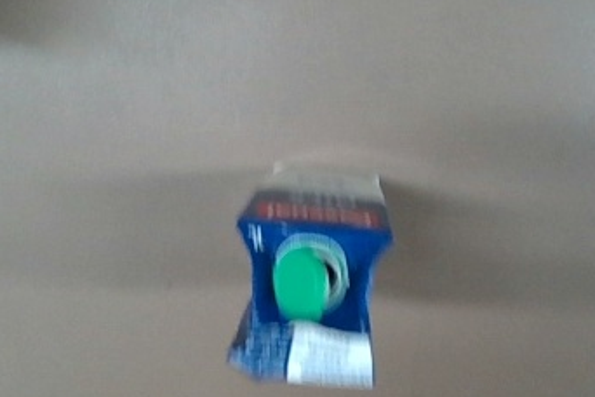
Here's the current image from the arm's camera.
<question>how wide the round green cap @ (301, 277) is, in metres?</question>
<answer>about 0.024 metres</answer>
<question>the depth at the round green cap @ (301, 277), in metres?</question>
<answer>about 0.295 metres</answer>
